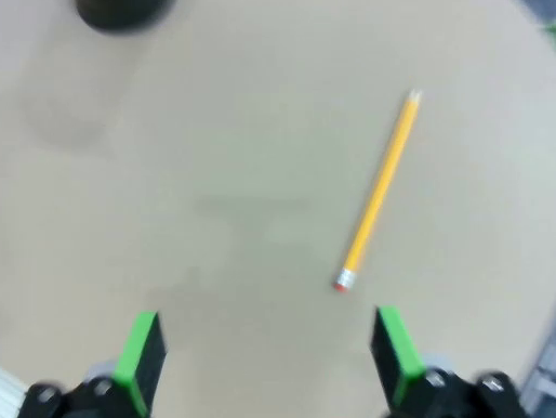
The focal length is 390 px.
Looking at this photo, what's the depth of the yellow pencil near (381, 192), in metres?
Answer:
0.31 m
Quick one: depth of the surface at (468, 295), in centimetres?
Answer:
35 cm
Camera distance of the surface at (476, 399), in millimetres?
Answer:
89 mm
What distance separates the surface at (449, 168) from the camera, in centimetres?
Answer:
34 cm
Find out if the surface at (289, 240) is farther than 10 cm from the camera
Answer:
yes
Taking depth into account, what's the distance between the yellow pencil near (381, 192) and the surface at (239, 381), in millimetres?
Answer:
191 mm
